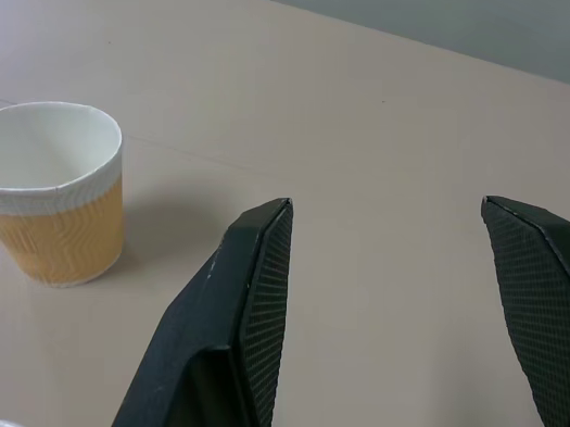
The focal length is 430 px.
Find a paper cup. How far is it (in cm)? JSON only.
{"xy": [61, 198], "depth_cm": 20.5}
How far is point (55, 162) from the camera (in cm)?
24.4
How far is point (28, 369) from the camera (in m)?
0.208
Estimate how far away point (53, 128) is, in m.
0.242
